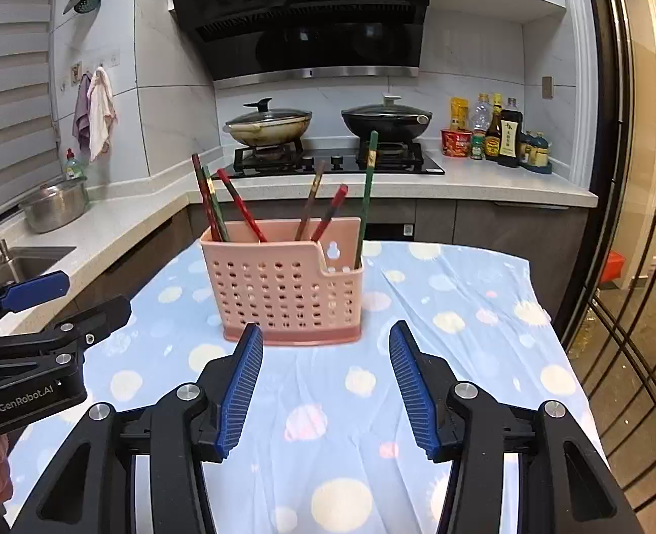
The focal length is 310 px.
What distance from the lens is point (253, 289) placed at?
0.36m

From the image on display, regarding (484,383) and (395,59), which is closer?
(484,383)

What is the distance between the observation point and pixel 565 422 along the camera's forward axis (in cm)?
5.9

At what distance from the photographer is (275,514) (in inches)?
8.10

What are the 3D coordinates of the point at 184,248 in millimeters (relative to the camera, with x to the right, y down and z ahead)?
(-444, -54, 901)

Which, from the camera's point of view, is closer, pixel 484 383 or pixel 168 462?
pixel 168 462

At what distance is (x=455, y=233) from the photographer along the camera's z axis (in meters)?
0.87

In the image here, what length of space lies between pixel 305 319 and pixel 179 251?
654 millimetres

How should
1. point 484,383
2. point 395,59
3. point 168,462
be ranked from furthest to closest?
point 395,59
point 484,383
point 168,462

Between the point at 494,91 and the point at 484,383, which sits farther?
the point at 494,91

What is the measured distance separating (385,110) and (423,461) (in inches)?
38.36

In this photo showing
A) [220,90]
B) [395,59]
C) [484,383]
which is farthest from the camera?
[220,90]

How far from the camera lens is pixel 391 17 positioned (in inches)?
33.82

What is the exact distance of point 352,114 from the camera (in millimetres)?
950

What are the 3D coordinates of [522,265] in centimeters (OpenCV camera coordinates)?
(38.2, 0.0, 53.3)

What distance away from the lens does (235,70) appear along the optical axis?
1110 mm

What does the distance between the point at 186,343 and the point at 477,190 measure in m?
0.79

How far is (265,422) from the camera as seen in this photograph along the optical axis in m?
0.29

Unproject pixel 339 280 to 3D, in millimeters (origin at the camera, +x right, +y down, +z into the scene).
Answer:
(13, 15, 352)

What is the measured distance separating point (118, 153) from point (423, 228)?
1.01 meters

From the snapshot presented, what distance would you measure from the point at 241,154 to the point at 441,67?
3.041ft

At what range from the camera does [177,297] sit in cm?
48.7

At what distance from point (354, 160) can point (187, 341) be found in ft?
2.83
